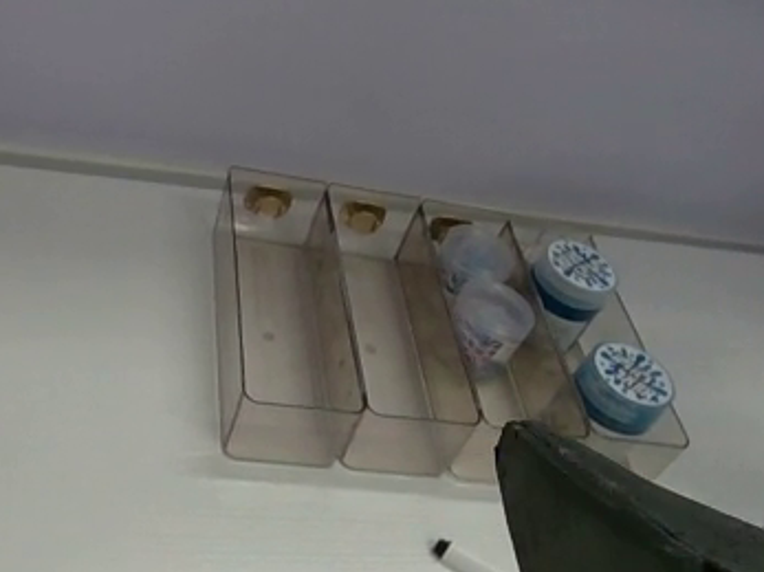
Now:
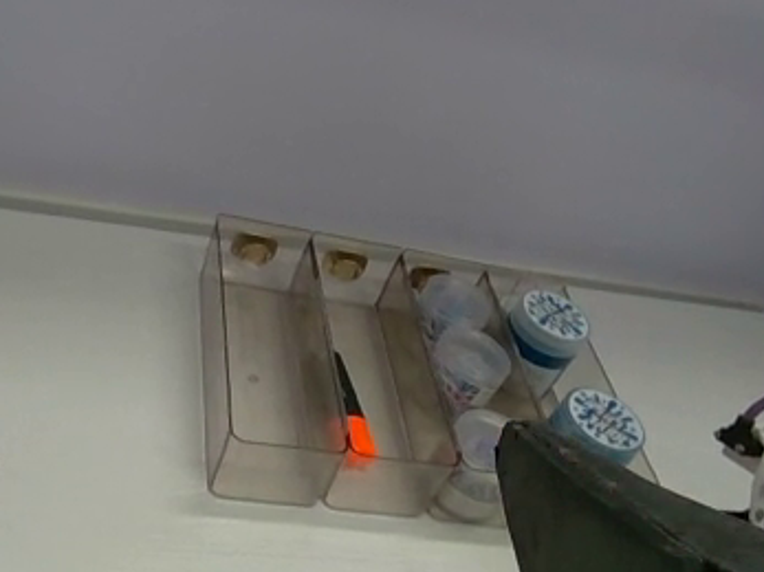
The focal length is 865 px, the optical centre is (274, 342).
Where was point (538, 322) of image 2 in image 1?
[563, 273]
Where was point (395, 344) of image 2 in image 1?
[414, 298]
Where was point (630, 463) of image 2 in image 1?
[657, 422]
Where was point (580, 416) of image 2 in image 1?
[606, 371]
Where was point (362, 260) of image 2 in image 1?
[380, 212]
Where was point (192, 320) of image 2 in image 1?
[205, 277]
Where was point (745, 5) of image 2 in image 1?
out of view
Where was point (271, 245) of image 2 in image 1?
[286, 197]
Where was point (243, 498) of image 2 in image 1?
[258, 459]
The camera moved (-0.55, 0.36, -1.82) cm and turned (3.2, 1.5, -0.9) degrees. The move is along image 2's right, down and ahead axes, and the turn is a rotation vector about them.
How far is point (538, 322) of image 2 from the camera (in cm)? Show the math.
Match in image 1: (563, 273)
Lens distortion: small
With the camera's turn undone = (563, 273) rotated by (-3.2, -1.5, 0.9) degrees = (538, 326)
Shift in y = 326 − 322 = 4 px, too small to triangulate
Depth by eye ≈ 68.4 cm
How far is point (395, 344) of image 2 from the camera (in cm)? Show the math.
Match in image 1: (414, 298)
Lens distortion: small
With the camera's turn undone = (414, 298) rotated by (-3.2, -1.5, 0.9) degrees = (391, 348)
Shift in x = 391 − 395 = -4 px, too small to triangulate
Depth by eye ≈ 72.8 cm
